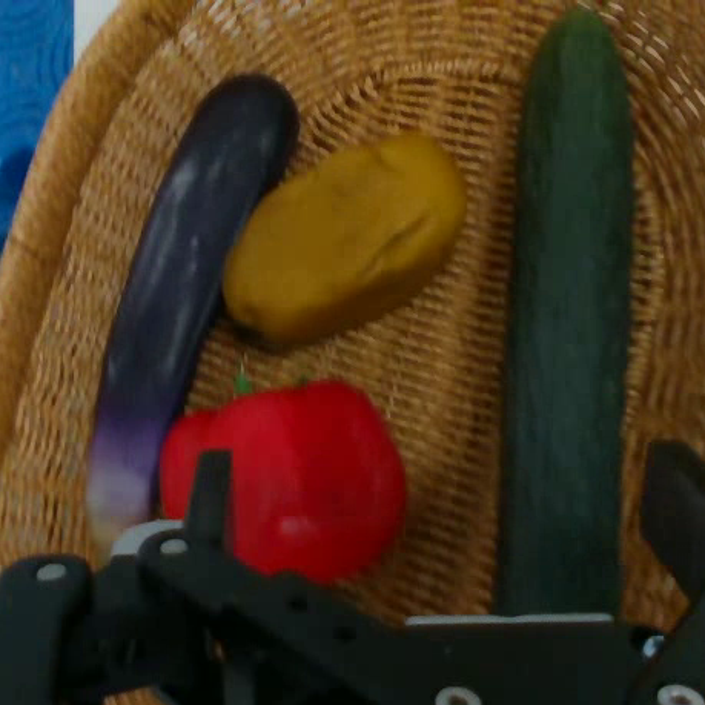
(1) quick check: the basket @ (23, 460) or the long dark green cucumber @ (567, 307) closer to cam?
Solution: The long dark green cucumber.
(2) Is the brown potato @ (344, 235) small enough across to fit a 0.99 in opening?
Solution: No
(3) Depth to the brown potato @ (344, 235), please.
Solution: 30.8 cm or so.
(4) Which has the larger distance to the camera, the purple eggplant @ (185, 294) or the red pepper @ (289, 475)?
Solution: It would be the purple eggplant.
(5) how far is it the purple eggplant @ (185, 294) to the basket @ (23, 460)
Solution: Best guess: 8.6 cm.
